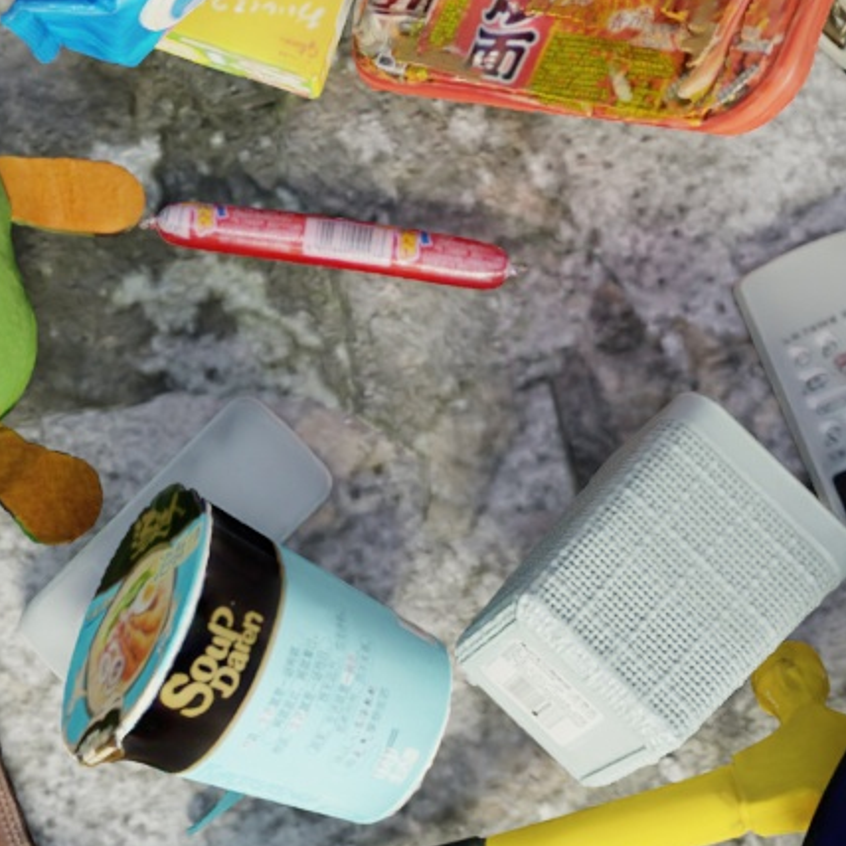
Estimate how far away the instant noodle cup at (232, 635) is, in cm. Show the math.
Opposite edges: (93, 590), (420, 786)
True size across the view ≈ 14.2 cm
Apparent size = sqrt((420 - 93)^2 + (786 - 590)^2) = 381 px
Focal length ≈ 1810 px
Distance = focal length * true size / apparent size = 1810 * 14.2 / 381 = 67.5 cm
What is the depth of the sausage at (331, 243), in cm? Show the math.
Opposite edges: (148, 219), (515, 270)
True size across the view ≈ 14.7 cm
Apparent size = sqrt((515 - 148)^2 + (270 - 219)^2) = 371 px
Distance = focal length * true size / apparent size = 1810 * 14.7 / 371 = 71.7 cm
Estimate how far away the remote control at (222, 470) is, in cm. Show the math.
Opposite edges: (50, 667), (298, 434)
True size across the view ≈ 13.6 cm
Apparent size = sqrt((298 - 50)^2 + (667 - 434)^2) = 340 px
Distance = focal length * true size / apparent size = 1810 * 13.6 / 340 = 72.4 cm
